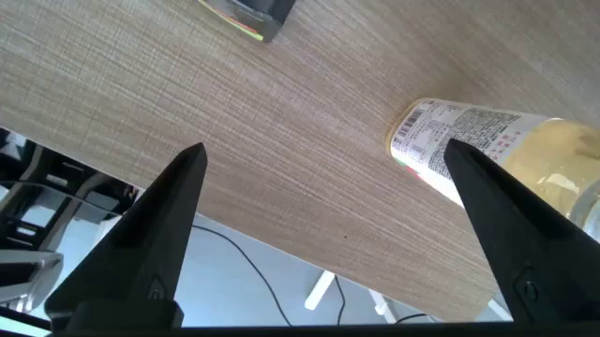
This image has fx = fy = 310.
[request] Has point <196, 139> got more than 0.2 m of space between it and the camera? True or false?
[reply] true
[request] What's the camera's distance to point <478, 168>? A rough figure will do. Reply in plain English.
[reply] Approximately 0.10 m.
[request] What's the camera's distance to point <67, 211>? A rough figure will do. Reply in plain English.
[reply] Close to 0.65 m.
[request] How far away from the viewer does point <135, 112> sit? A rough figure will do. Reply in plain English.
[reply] I'd estimate 0.23 m.
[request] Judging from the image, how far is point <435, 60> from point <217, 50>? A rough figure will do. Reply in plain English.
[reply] approx 0.17 m
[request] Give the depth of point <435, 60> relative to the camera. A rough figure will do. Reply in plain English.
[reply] About 0.25 m from the camera.
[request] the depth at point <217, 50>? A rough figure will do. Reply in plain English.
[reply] The depth is 0.22 m.
